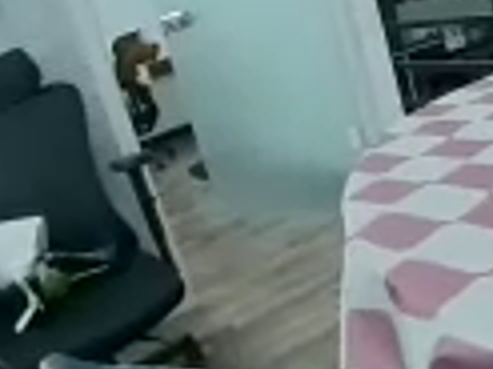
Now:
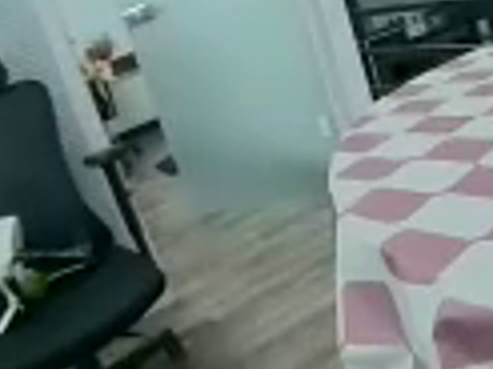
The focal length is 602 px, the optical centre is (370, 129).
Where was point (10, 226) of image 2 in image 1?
[35, 226]
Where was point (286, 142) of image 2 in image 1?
[316, 152]
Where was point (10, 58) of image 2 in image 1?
[44, 59]
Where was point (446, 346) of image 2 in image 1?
out of view
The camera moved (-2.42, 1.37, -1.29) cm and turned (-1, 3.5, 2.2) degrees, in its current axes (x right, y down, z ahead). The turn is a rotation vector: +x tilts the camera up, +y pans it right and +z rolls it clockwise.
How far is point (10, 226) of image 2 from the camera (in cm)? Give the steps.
Same point in image 1: (35, 226)
Lens distortion: too large to triangulate
Depth ≈ 137.2 cm
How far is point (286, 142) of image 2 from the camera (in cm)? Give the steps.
Same point in image 1: (316, 152)
Lens distortion: small
With the camera's turn undone = (316, 152) rotated by (1, -3.5, -2.2) degrees = (279, 144)
Shift in x = 279 − 286 = -7 px, too small to triangulate
Depth ≈ 255.7 cm
